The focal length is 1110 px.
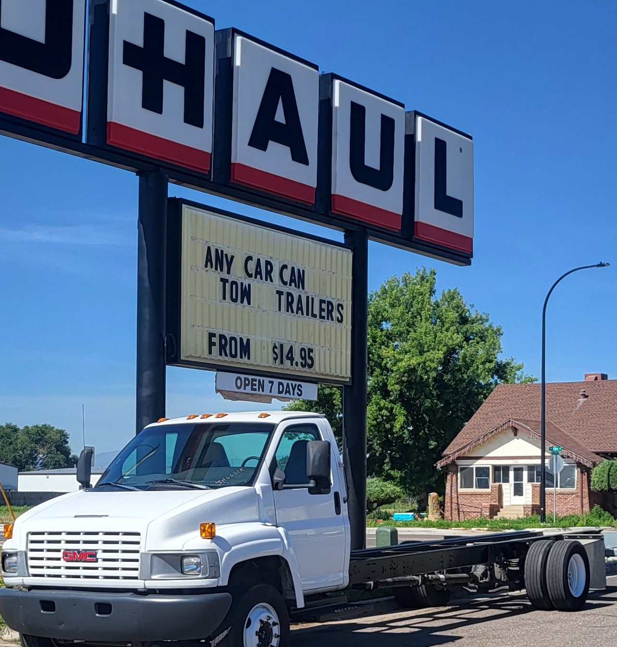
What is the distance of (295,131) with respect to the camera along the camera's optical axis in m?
16.7

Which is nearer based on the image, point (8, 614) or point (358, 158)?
point (8, 614)

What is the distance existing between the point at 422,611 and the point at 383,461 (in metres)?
51.3

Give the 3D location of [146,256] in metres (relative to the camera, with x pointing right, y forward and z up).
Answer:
(-2.08, 14.29, 0.86)

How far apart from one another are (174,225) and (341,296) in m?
3.89

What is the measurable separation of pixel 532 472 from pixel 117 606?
47262mm

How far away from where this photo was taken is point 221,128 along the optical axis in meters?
15.6

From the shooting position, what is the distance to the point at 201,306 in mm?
15058

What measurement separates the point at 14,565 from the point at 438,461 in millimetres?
51812

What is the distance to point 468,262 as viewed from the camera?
20469 millimetres

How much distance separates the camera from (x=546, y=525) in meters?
41.7

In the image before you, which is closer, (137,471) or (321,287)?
(137,471)

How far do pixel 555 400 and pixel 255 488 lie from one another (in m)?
52.5

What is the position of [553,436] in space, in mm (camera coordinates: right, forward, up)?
(11900, 54035, -5481)

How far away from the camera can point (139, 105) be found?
1422 cm

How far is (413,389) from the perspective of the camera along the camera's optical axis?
65358mm

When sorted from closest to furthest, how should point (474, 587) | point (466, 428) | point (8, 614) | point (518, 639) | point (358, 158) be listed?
point (8, 614) → point (518, 639) → point (474, 587) → point (358, 158) → point (466, 428)

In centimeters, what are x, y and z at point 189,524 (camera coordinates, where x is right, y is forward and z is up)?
(-98, 921, -166)

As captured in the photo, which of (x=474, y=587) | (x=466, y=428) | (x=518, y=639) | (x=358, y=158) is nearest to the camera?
(x=518, y=639)

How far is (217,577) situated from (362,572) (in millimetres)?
3089

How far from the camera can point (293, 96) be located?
16.7 metres

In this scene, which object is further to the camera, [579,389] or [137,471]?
[579,389]

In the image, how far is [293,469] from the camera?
10.6m
